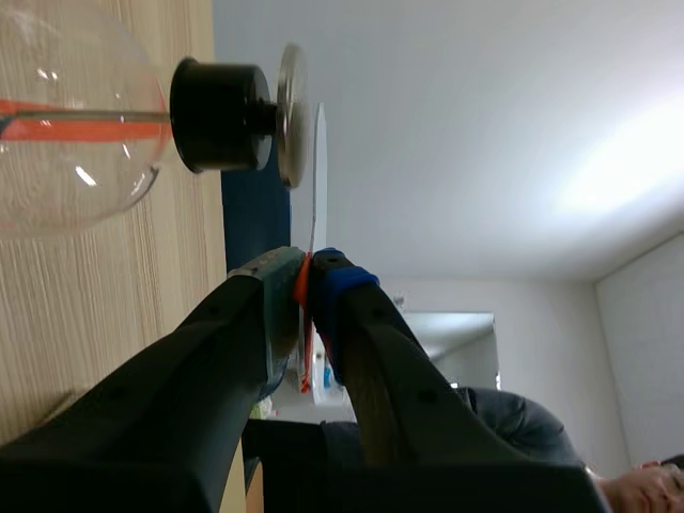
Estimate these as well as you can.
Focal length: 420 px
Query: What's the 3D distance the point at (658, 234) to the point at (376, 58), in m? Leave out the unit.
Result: 1.766
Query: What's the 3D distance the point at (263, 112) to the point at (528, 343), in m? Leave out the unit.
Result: 2.741
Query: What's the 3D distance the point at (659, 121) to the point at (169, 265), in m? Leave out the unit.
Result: 1.579
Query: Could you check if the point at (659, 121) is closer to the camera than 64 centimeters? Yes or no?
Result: No
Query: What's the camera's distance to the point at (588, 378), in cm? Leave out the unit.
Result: 246.0
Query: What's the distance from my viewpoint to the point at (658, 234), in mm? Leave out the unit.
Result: 2045
